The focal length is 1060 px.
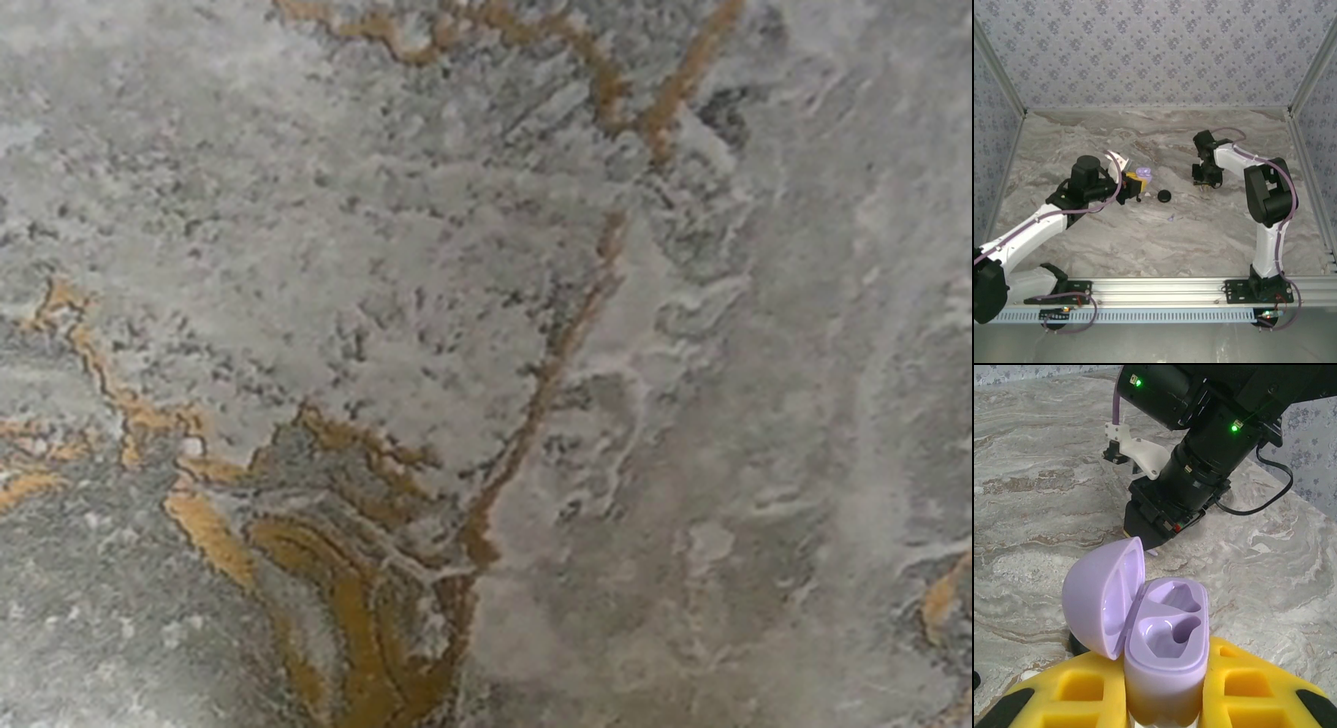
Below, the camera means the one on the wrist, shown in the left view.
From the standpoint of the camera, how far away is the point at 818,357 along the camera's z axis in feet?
0.263

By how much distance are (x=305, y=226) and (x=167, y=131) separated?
0.012m

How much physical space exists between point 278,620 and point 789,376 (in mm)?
46

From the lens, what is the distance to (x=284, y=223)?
8.0cm

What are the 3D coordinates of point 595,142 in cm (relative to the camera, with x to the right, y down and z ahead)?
(0.8, -1.6, 7.8)

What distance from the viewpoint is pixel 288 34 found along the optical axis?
77 mm

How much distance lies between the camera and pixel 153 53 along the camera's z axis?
0.078 metres

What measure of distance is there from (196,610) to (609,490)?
3.6 cm

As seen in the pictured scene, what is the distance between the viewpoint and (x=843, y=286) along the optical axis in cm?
7.9

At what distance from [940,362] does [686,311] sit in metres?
0.019

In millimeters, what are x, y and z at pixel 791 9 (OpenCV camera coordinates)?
(21, -24, 75)

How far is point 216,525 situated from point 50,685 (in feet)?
0.074

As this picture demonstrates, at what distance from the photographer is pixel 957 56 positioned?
0.246 ft

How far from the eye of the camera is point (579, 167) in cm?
7.8

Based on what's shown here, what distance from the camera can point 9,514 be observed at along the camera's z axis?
0.086 m

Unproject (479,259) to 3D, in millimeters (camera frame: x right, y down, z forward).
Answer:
(-1, -8, 80)

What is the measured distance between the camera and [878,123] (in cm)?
7.6
